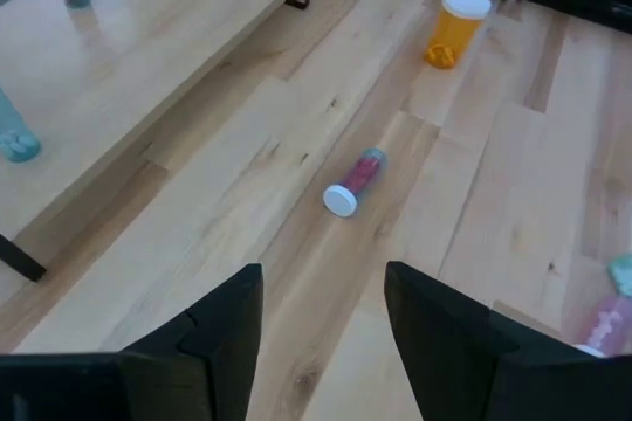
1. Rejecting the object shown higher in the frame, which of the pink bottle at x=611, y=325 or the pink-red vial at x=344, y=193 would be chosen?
the pink bottle
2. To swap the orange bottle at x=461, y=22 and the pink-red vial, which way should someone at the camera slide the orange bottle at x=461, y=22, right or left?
left
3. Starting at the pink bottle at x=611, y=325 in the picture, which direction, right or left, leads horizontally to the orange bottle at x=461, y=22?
left
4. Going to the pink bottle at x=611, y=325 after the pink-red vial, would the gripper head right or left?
right
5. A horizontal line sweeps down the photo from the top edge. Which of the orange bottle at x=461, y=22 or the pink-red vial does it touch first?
the orange bottle
